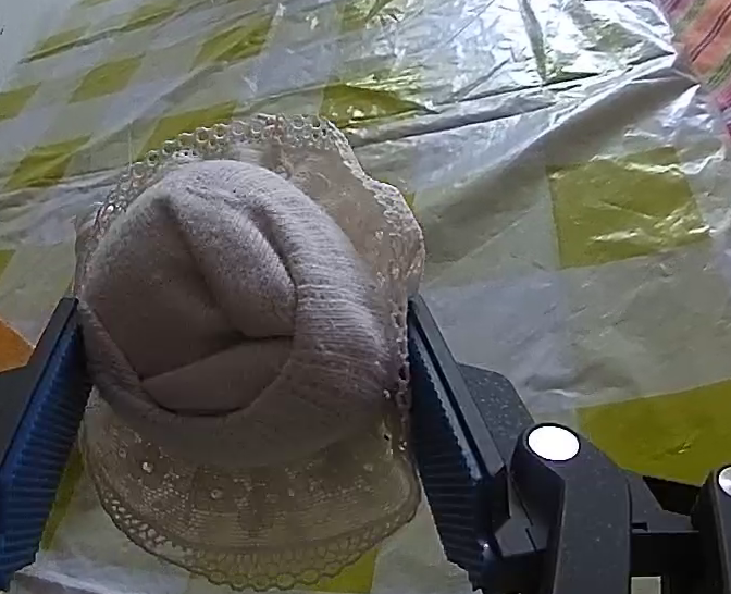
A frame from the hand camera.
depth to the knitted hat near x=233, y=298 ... 9.1 centimetres
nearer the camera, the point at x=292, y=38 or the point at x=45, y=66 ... the point at x=292, y=38
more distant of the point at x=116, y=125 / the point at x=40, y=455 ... the point at x=116, y=125
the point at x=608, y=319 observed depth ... 21.0 centimetres
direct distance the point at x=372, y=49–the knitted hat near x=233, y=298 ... 31.8 centimetres
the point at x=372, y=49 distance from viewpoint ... 37.3 centimetres
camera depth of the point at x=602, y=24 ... 31.7 centimetres
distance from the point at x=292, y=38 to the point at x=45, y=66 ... 27.7 centimetres
